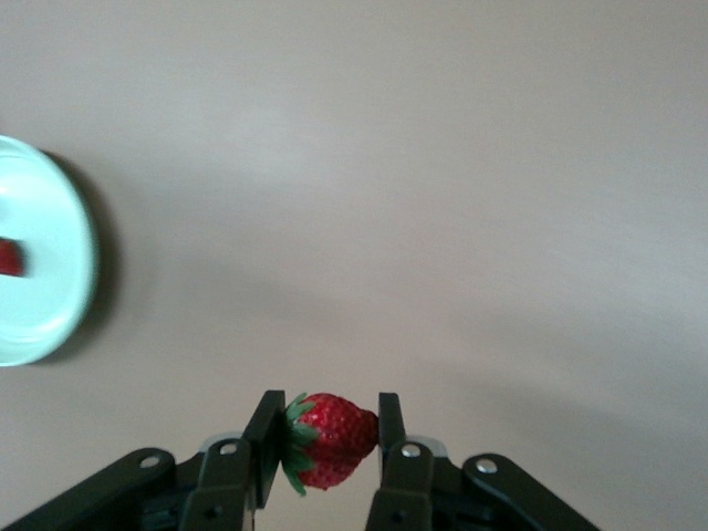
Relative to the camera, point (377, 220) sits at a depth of 32.0 centimetres.
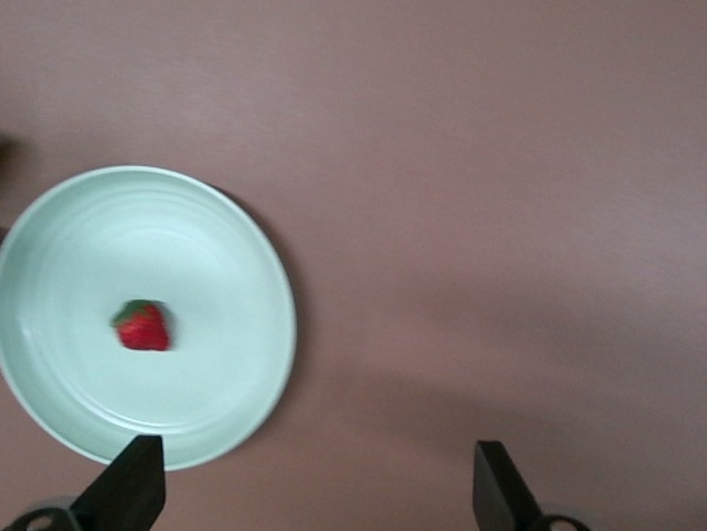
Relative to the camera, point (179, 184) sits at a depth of 32.7 centimetres.
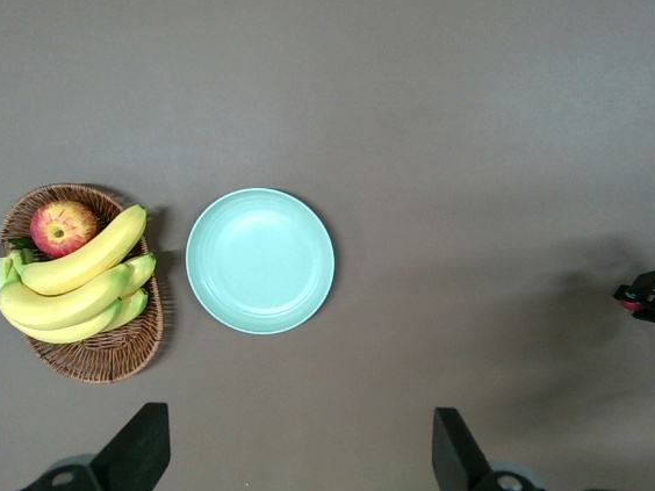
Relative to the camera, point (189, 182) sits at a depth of 60.8 centimetres.
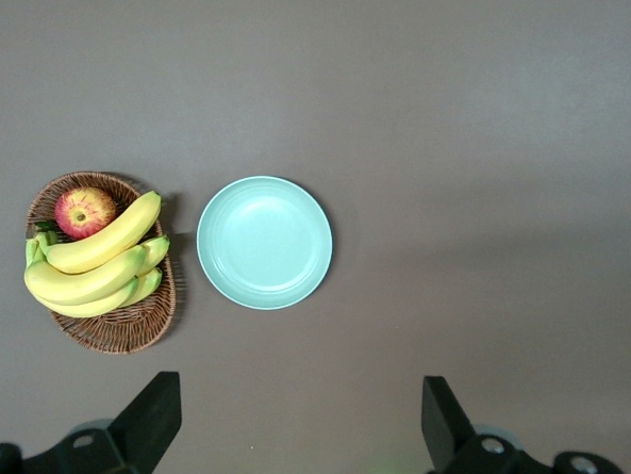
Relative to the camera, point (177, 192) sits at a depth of 62.1 centimetres.
